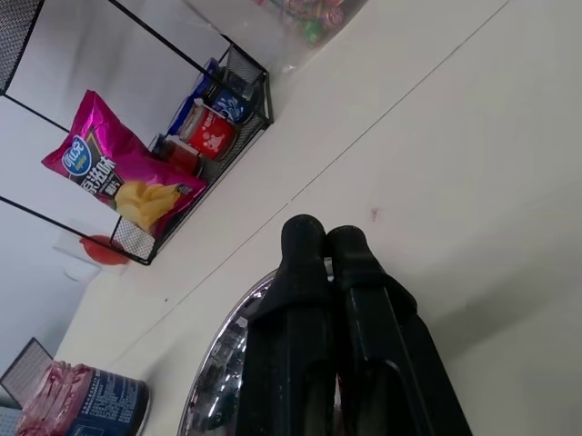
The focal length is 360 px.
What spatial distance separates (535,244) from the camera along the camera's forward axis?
122 mm

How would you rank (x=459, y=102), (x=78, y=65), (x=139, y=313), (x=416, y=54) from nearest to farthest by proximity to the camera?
(x=459, y=102)
(x=416, y=54)
(x=139, y=313)
(x=78, y=65)

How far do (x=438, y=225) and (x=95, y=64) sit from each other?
0.643 metres

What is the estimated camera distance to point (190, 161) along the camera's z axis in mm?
576

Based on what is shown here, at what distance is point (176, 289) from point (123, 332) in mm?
151

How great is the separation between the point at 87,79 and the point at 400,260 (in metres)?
0.650

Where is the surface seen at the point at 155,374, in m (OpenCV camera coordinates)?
(-0.124, 0.149, 0.331)

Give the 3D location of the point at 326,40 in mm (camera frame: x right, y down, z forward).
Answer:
(47, -207, 415)

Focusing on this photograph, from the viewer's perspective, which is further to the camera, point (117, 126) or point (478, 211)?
point (117, 126)

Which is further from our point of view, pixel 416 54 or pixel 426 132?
pixel 416 54

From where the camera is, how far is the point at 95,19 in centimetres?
55.3

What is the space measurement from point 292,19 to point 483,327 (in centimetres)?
40.1

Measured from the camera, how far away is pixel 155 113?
0.656m

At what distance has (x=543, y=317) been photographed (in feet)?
0.358

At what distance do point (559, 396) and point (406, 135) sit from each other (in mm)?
153

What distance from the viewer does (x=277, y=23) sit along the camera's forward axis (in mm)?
435

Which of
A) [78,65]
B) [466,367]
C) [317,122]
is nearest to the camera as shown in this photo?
[466,367]

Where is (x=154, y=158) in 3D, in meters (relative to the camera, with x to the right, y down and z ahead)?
(-0.193, -0.085, 0.516)

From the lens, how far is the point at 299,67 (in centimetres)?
45.6

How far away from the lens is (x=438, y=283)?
5.62 inches

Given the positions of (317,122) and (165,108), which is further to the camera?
(165,108)

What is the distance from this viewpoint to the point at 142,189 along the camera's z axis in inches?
19.41

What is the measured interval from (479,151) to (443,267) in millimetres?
60
